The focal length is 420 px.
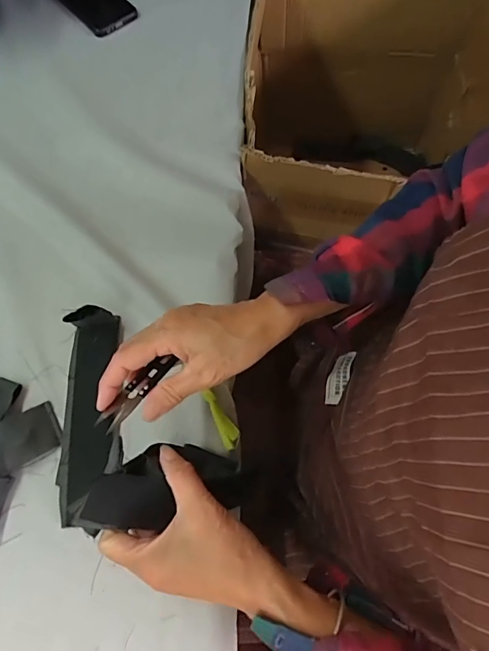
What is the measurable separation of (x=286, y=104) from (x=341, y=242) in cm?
75.8

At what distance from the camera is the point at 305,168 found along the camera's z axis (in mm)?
500

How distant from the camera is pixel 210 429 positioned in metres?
0.436

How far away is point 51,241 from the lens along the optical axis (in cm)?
47.6

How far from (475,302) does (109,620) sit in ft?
1.257

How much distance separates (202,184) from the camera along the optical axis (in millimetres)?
504

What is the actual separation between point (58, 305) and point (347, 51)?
0.754 metres

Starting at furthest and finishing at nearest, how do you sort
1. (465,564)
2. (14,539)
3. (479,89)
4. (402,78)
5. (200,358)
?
1. (402,78)
2. (479,89)
3. (14,539)
4. (200,358)
5. (465,564)

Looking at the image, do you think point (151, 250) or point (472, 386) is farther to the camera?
point (151, 250)

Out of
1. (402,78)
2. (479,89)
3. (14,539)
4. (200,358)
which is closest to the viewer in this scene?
(200,358)

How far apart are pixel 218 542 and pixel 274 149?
1008 mm

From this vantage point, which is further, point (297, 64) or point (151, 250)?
point (297, 64)

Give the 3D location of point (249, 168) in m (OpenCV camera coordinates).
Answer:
(0.005, -0.201, 0.524)

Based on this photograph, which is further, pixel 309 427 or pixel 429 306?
pixel 309 427

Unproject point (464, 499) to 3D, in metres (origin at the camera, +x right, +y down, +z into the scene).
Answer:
(0.106, 0.083, 0.217)

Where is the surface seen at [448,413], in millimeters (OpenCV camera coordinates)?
(108, 45, 233)

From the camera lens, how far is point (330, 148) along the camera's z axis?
1.052m

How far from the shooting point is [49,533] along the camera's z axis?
395 millimetres

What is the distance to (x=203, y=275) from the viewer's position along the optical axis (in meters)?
0.470

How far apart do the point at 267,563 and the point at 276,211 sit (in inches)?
17.54

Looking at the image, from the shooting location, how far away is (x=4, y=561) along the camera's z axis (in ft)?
1.276

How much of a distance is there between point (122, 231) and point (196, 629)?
391 millimetres

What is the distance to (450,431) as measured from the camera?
0.229 metres
